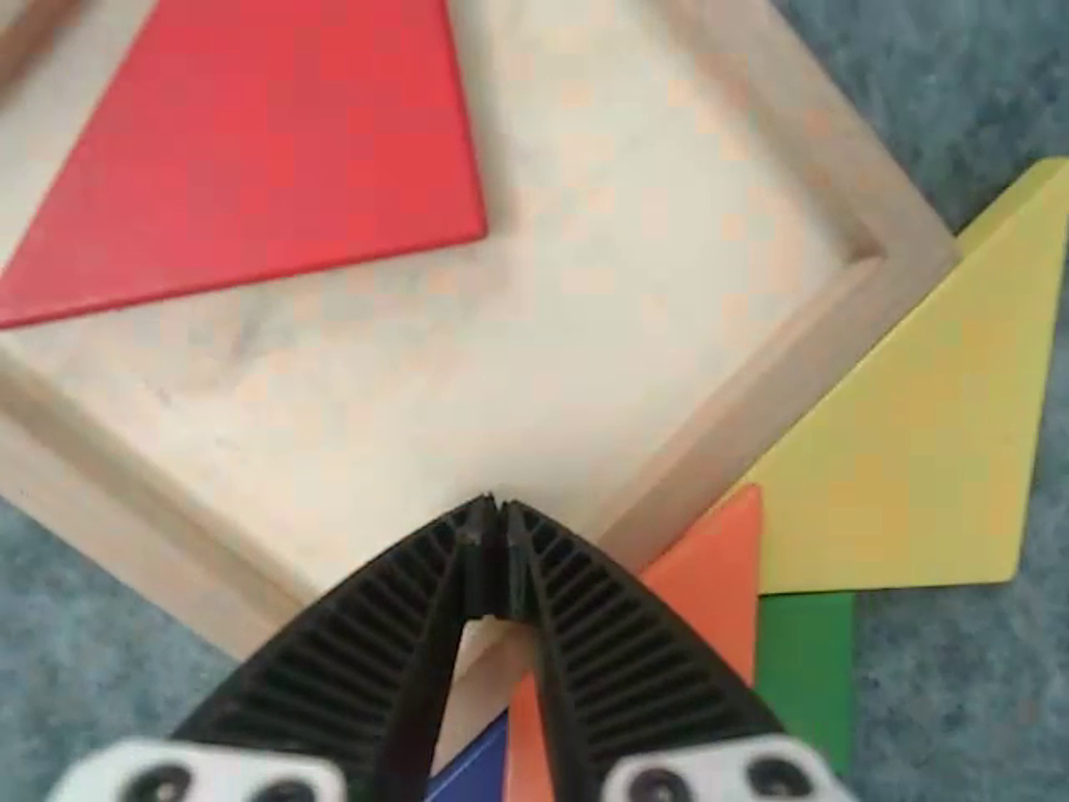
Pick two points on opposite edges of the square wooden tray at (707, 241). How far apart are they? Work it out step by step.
Physical span ≈ 12.8 cm
Opposite edges: (134, 587), (826, 78)
Apparent span = √((826 − 134)² + (587 − 78)²) = 859 px
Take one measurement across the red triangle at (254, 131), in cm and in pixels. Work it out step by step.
Physical span ≈ 5.7 cm
Opposite edges: (63, 167), (461, 94)
Apparent span = √((461 − 63)² + (167 − 94)²) = 405 px
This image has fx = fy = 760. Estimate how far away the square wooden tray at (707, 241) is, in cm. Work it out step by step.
Depth = focal length × physical span ÷ apparent span = 760 × 12.8 ÷ 859 = 11.3 cm
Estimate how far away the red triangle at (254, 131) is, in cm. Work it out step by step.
Depth = focal length × physical span ÷ apparent span = 760 × 5.7 ÷ 405 = 10.7 cm
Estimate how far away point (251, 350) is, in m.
0.12
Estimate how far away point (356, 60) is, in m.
0.11
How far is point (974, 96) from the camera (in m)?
0.12
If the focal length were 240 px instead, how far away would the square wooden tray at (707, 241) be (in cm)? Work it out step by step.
Depth = focal length × physical span ÷ apparent span = 240 × 12.8 ÷ 859 = 3.6 cm
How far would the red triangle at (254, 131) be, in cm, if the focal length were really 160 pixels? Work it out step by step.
Depth = focal length × physical span ÷ apparent span = 160 × 5.7 ÷ 405 = 2.3 cm
